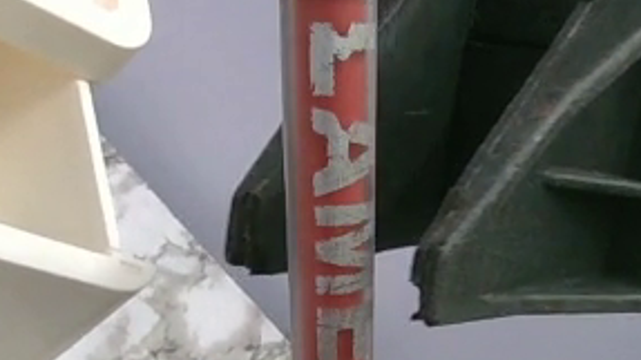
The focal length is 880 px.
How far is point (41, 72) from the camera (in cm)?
34.4
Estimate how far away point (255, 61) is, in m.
0.731
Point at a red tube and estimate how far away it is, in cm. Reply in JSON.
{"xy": [331, 21], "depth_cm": 11.5}
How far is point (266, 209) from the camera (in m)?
0.150
